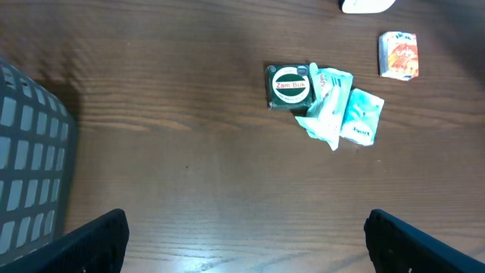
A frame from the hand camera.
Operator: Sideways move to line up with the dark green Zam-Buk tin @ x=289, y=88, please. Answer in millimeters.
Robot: 66 right
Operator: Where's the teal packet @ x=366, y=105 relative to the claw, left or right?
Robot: right
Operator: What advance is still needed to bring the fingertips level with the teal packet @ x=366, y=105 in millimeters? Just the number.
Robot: 278
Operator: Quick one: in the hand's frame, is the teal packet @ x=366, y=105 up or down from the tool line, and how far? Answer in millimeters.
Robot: 45 down
